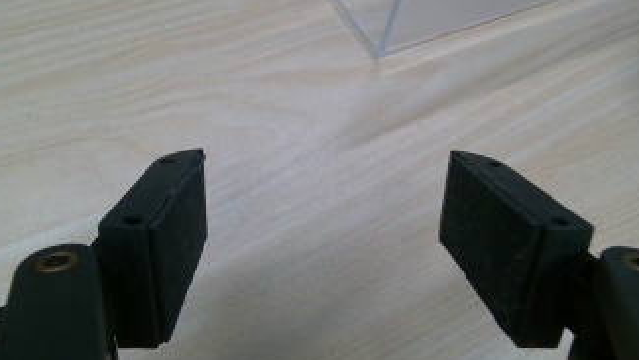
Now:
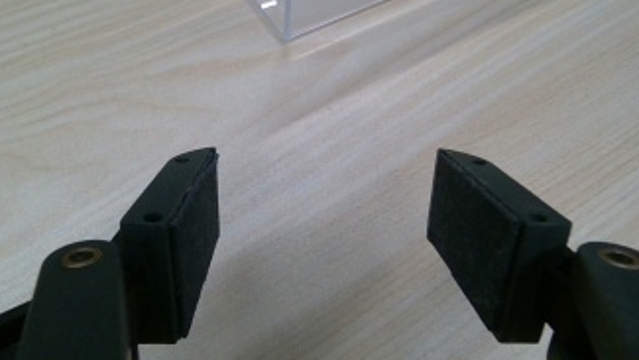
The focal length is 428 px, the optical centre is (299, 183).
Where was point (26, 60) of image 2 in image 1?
[137, 52]
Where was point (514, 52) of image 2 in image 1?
[595, 85]
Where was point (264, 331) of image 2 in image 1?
[357, 327]
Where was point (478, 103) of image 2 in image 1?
[560, 131]
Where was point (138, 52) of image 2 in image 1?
[240, 54]
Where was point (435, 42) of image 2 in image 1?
[519, 69]
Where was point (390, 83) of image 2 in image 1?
[476, 105]
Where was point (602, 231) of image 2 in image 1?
out of view
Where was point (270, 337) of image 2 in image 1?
[362, 334]
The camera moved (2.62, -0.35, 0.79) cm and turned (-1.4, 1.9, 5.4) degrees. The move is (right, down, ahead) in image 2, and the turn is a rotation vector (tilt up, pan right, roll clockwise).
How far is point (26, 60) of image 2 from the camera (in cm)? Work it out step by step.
Same point in image 1: (137, 52)
Lens distortion: small
Without the rotation = (137, 52) rotated by (1.4, -1.9, -5.4) degrees = (107, 55)
Parallax in x = 107 - 26 = 81 px
Pixels from centre = 107 - 299 = -192 px
Depth = (focal length × move right - pixels from centre × move ahead) / parallax = (428 × 2.62 - (-192) × 0.79) / 81 = (1121.36 - (-151.68)) / 81 = 1273.04 / 81 = 15.7 cm
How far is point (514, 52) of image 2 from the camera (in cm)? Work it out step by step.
Same point in image 1: (595, 85)
Lens distortion: small
Without the rotation = (595, 85) rotated by (1.4, -1.9, -5.4) degrees = (566, 50)
Parallax in x = 566 - 514 = 52 px
Pixels from centre = 566 - 299 = 267 px
Depth = (focal length × move right - pixels from centre × move ahead) / parallax = (428 × 2.62 - 267 × 0.79) / 52 = (1121.36 - 210.93) / 52 = 910.43 / 52 = 17.5 cm
